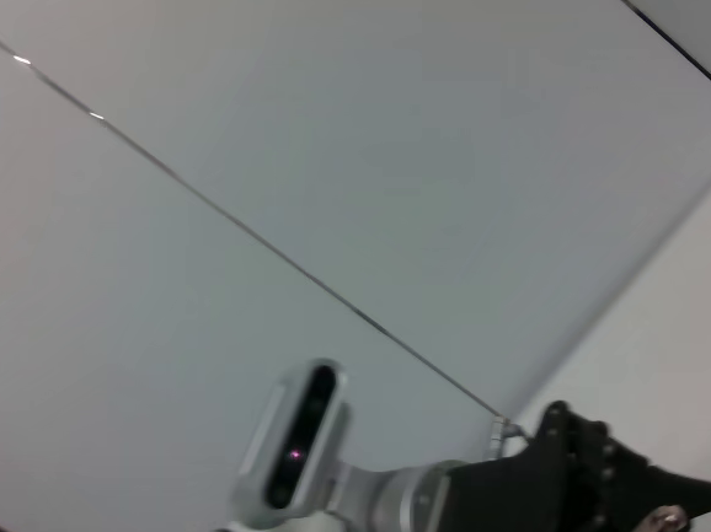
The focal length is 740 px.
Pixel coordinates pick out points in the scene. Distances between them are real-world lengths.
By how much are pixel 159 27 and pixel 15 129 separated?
0.16 meters

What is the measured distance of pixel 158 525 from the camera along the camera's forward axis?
77.1cm

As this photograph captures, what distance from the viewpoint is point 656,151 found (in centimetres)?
77.6

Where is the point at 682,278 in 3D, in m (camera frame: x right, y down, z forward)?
(0.319, 0.012, 0.737)

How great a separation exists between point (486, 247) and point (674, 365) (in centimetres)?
21.1

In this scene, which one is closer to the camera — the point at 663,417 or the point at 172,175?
the point at 663,417

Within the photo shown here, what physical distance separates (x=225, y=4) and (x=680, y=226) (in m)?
0.52

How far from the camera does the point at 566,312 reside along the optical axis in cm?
79.2

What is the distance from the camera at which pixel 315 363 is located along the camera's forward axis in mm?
433

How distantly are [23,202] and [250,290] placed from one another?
226mm

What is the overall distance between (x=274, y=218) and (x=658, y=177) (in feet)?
1.31

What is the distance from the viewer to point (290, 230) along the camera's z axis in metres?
0.74

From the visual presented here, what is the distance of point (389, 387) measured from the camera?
0.78 metres

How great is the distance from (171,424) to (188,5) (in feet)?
1.34

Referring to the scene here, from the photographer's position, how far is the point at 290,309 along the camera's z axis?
2.466 feet

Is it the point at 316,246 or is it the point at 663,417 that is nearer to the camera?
the point at 663,417

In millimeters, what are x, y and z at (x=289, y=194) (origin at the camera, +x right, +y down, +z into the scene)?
(-65, -70, 733)

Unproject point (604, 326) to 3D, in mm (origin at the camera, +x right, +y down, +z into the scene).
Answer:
(264, 64, 795)

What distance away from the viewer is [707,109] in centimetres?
77.5

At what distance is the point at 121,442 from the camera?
2.466ft
